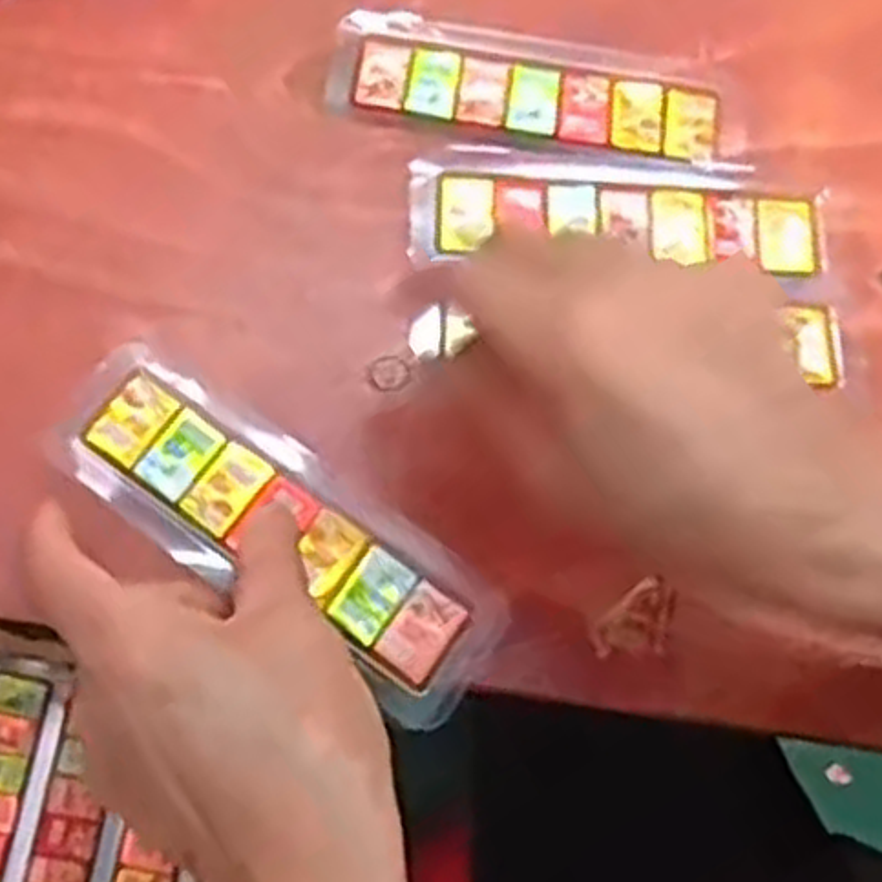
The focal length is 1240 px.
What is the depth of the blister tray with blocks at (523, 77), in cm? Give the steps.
Edges: (336, 55), (721, 127)
Real size ≈ 13.2 cm
Size in pixels = √((721 − 336)² + (127 − 55)²) = 392 px
Depth = focal length × real size ÷ size in pixels = 1240 × 13.2 ÷ 392 = 41.8 cm
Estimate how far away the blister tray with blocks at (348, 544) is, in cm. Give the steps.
Edges: (84, 391), (475, 677)
Real size ≈ 14.1 cm
Size in pixels = √((475 − 84)² + (677 − 391)²) = 484 px
Depth = focal length × real size ÷ size in pixels = 1240 × 14.1 ÷ 484 = 36.1 cm
